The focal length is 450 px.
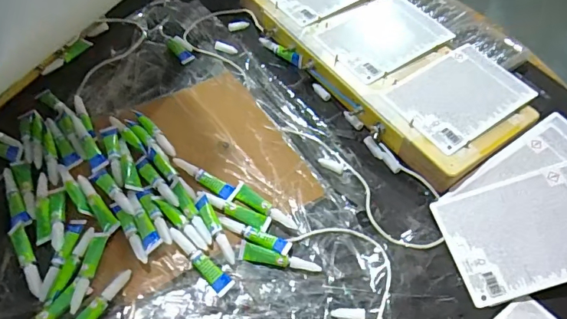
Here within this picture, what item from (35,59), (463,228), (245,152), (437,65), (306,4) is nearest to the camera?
(35,59)

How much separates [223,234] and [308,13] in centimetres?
35.2

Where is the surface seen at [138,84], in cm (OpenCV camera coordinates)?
(-19.1, -9.8, 59.0)

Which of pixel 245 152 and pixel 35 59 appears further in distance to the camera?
pixel 245 152

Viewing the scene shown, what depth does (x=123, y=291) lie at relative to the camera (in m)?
0.422

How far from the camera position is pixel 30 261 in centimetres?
43.1

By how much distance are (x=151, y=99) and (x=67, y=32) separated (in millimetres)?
139

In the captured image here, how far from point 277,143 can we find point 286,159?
1.07 inches

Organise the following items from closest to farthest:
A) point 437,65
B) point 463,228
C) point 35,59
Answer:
point 35,59
point 463,228
point 437,65

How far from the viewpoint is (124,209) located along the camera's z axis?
459 mm

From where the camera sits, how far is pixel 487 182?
0.495 meters

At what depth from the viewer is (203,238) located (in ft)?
1.473

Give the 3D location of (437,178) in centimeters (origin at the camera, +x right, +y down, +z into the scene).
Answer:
(17.3, 2.1, 50.4)

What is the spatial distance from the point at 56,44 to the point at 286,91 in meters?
0.278

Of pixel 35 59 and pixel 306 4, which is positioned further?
pixel 306 4

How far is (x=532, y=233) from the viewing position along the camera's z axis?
1.517 ft

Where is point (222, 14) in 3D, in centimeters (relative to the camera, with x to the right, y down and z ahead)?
(-9.5, -22.5, 69.6)

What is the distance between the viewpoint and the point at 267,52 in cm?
64.3

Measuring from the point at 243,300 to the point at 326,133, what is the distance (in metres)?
0.232

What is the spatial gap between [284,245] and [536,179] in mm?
281

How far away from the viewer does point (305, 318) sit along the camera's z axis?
425 millimetres

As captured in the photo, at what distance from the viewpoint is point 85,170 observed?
494 mm

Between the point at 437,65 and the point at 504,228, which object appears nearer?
the point at 504,228
